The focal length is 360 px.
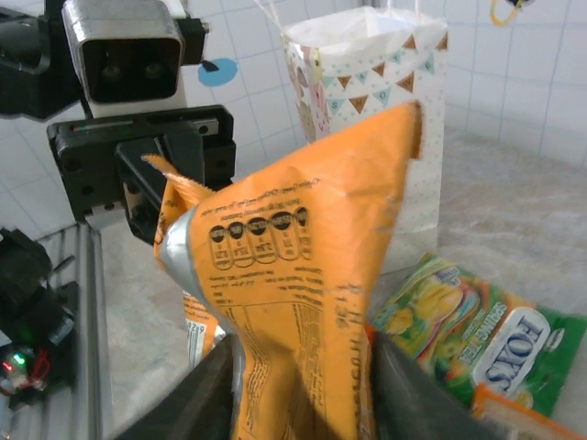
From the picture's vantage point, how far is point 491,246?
44.2 centimetres

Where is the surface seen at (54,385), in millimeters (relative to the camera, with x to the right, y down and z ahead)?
(-275, 187, 403)

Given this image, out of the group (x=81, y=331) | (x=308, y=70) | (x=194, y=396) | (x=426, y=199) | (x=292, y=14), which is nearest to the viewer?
(x=194, y=396)

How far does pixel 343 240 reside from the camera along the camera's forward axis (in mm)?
76

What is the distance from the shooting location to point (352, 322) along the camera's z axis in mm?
74

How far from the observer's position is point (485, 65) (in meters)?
0.63

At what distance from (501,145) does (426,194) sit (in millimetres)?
351

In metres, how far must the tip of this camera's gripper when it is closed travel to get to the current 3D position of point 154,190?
0.11

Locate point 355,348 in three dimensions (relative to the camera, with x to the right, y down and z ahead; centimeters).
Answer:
(1.2, 2.6, 7.3)

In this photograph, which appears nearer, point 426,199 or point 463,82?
point 426,199

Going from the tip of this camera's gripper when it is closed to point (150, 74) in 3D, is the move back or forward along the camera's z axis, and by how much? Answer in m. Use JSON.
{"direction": "forward", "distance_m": 0.074}

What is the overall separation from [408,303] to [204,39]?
0.30 m

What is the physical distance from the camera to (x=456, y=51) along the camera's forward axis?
2.207ft

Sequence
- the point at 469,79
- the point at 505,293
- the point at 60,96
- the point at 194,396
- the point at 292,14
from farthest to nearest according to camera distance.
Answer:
the point at 292,14 > the point at 469,79 > the point at 505,293 > the point at 60,96 > the point at 194,396

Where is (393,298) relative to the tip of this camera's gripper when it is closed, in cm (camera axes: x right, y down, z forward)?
(9.9, 4.7, 28.3)

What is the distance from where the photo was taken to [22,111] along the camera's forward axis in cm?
24.3

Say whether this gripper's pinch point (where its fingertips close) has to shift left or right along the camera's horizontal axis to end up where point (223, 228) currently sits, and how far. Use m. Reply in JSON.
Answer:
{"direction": "left", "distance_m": 0.022}

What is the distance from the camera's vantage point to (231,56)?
2.376ft

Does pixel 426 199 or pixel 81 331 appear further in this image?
pixel 81 331

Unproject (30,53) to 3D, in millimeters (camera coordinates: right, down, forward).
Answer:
(-171, -107, 227)

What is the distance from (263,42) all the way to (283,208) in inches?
29.67

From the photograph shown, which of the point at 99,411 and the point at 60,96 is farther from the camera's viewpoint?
the point at 99,411

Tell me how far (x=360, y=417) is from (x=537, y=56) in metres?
0.67

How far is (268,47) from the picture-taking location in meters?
0.75

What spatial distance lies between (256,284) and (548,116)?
26.15 inches

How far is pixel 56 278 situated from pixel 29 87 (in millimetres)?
457

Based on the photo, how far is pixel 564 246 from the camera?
0.42 metres
